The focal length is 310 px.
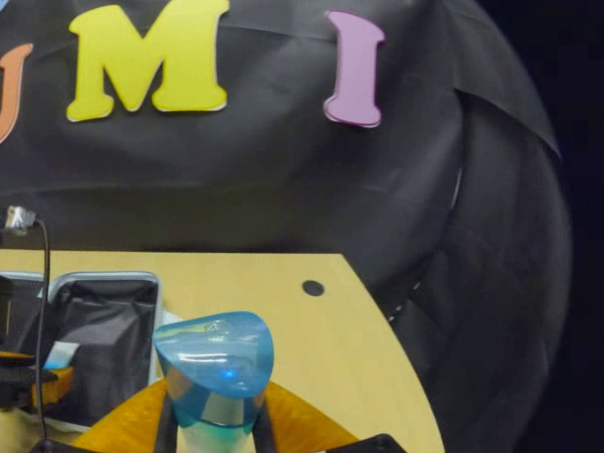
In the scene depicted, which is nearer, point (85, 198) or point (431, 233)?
point (85, 198)

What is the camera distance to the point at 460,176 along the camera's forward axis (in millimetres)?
846

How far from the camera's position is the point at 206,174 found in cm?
61.1

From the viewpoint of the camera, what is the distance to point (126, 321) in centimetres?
41.9

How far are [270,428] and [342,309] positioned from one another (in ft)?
1.75

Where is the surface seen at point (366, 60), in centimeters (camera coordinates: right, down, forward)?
(17.9, -42.1, 56.2)

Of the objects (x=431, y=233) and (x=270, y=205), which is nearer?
(x=270, y=205)

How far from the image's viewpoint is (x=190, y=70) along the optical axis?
50.6cm

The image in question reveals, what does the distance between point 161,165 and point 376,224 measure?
576 mm

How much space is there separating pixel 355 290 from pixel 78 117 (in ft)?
2.56

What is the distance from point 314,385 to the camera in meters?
0.40

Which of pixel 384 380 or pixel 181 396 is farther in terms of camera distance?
pixel 384 380

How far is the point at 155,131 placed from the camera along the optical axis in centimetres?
54.4

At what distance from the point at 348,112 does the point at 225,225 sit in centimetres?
41.4

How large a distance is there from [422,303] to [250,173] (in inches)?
31.24

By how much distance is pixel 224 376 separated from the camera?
78 mm

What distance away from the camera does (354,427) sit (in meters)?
0.34

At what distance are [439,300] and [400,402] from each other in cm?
62.5

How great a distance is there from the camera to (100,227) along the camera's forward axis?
23.77 inches

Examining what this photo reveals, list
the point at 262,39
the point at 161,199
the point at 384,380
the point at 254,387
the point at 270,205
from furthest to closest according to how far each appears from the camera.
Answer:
1. the point at 270,205
2. the point at 161,199
3. the point at 262,39
4. the point at 384,380
5. the point at 254,387

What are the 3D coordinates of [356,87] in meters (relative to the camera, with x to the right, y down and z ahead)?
(0.143, -0.346, 0.589)

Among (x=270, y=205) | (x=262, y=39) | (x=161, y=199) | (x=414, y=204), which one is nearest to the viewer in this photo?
(x=262, y=39)

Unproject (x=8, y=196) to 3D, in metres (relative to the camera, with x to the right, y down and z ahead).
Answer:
(-0.756, -0.121, 0.490)
